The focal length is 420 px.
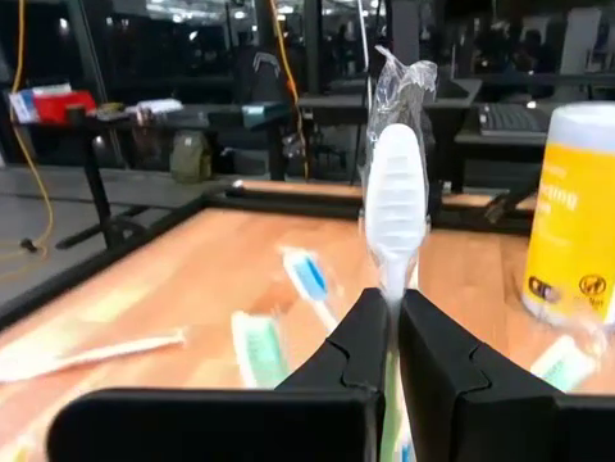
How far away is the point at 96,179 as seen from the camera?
3065 millimetres

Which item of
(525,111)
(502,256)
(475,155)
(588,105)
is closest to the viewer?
(588,105)

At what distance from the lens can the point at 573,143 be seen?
1.150 ft

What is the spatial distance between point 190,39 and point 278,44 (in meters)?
0.972

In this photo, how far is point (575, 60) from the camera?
3.043 meters

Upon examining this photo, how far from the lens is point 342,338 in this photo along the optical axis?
2.99 inches

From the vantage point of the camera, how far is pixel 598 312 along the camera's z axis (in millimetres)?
383

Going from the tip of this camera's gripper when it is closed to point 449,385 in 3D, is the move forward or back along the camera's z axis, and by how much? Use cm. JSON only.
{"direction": "back", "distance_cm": 4.8}

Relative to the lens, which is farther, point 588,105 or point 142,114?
point 142,114

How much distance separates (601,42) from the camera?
294.8 centimetres

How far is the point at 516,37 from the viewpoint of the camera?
122.61 inches

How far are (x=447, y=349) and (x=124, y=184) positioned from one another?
4405 mm

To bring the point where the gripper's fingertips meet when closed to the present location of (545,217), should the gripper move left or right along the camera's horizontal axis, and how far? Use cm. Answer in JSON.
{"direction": "right", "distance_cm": 21.9}

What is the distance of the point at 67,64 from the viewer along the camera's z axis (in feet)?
13.312

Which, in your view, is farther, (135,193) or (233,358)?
(135,193)

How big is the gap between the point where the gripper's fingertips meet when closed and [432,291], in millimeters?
413

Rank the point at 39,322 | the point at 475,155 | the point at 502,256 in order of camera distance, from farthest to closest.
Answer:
the point at 475,155 > the point at 502,256 > the point at 39,322

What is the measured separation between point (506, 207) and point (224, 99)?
350.5 cm

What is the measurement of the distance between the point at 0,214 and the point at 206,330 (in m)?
3.827

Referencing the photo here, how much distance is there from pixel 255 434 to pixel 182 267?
0.592 metres

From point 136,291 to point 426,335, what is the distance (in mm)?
531

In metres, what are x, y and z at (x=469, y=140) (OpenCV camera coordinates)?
(0.391, -0.218, 0.965)

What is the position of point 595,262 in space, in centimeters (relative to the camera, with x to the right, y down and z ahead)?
(27.4, 3.0, 36.7)

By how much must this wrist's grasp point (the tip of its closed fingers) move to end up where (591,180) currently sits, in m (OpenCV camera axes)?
(0.232, -0.066, 0.237)

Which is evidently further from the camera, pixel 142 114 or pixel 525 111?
pixel 142 114

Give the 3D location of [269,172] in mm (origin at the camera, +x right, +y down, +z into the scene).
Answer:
(-215, -342, 2481)

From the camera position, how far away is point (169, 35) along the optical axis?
146.58 inches
